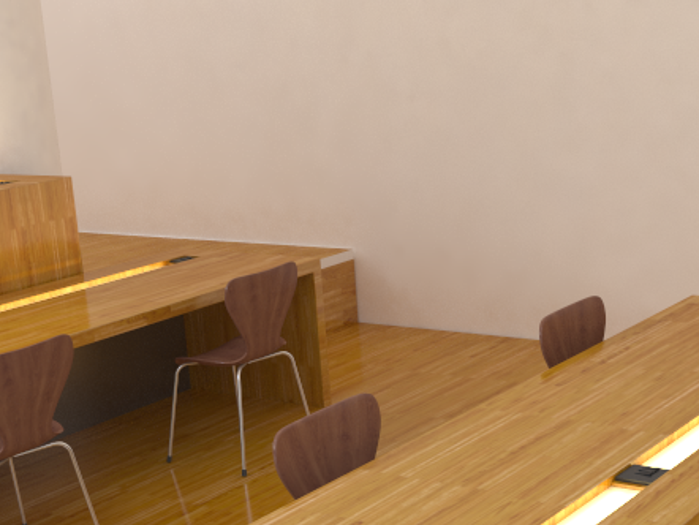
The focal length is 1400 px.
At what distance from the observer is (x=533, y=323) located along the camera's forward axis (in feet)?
21.3

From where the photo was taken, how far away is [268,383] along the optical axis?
5789 millimetres

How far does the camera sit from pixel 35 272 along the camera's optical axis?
5412 millimetres

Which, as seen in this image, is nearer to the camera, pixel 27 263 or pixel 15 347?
pixel 15 347

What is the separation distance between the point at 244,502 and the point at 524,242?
2333mm

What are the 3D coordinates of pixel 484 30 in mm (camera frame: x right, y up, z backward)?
(605, 1028, -6366)

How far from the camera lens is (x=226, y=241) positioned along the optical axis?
7.53 m

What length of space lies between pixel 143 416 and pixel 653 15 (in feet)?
8.76

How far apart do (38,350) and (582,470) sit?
5.86ft

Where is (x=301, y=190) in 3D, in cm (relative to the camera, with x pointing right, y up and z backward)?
(-24, 36, -716)

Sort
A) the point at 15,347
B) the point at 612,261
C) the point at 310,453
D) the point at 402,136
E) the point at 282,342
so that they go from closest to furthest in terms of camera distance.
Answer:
the point at 310,453
the point at 15,347
the point at 282,342
the point at 612,261
the point at 402,136

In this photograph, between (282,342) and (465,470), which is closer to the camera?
(465,470)

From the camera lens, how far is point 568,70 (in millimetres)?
6153

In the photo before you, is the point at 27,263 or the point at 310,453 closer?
the point at 310,453

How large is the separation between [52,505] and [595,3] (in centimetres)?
308

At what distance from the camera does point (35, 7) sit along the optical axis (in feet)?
19.5

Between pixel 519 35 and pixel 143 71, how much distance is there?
2.31m

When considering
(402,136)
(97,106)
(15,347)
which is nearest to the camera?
(15,347)

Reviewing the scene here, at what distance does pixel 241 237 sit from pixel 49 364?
3.42 meters

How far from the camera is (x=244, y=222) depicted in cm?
743

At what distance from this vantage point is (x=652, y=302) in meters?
6.11

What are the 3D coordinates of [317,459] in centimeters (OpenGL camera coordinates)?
(-7, -44, -314)

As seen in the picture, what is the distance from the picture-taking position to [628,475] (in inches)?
113
